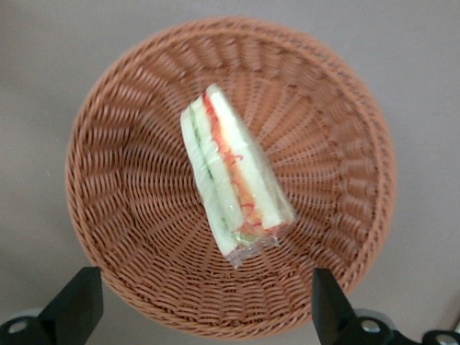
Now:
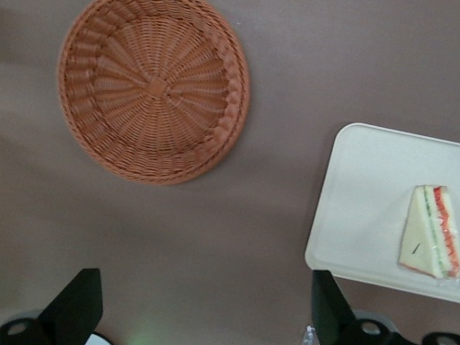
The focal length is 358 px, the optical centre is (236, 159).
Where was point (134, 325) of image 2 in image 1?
out of view
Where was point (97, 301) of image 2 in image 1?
on the gripper
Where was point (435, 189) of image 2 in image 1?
out of view
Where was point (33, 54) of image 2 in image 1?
[33, 79]
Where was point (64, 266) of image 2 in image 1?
out of view
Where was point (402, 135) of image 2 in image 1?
out of view
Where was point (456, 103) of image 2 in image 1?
out of view
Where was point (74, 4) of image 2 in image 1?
[123, 19]
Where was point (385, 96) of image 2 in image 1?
out of view
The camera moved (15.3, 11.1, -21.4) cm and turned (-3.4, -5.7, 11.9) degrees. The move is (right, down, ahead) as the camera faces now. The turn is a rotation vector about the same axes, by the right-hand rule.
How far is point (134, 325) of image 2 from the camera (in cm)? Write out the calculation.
Same point in image 1: out of view, so can't triangulate
Depth ≈ 68.9 cm
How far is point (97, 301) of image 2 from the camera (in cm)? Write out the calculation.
Same point in image 1: it moves with the camera, so can't triangulate
Depth ≈ 14.6 cm
